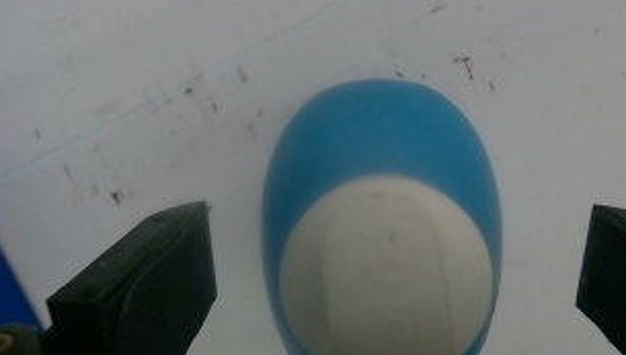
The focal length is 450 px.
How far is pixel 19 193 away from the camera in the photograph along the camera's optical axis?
278 millimetres

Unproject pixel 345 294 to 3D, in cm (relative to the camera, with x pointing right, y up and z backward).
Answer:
(0.5, -1.6, -6.1)

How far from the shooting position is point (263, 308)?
10.51 inches

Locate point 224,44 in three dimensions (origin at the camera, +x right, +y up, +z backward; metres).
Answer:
(-0.048, 0.074, -0.256)

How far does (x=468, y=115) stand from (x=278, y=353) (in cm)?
18.0

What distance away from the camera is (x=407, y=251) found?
0.197ft

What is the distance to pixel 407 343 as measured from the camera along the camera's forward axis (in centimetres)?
6.2

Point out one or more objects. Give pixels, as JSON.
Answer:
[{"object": "blue cup", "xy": [378, 132]}]

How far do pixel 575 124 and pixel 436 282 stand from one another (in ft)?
0.73

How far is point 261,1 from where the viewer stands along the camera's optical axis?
0.25 metres

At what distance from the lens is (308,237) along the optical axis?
66 mm

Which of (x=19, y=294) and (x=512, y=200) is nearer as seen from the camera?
(x=512, y=200)

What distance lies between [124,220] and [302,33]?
0.15 meters

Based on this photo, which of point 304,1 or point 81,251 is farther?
point 81,251

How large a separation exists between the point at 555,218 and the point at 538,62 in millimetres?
88

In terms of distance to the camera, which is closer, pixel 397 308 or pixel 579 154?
pixel 397 308

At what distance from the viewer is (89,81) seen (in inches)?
10.50

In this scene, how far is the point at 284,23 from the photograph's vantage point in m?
0.25
